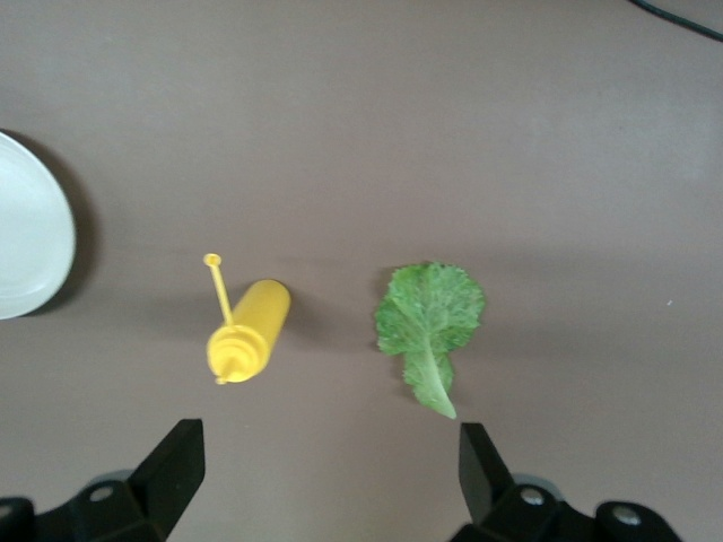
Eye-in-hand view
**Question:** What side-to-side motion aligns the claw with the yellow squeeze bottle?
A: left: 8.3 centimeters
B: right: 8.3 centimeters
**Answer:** A

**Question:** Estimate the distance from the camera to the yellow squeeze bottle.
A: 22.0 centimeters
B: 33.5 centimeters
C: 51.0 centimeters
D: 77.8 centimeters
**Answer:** B

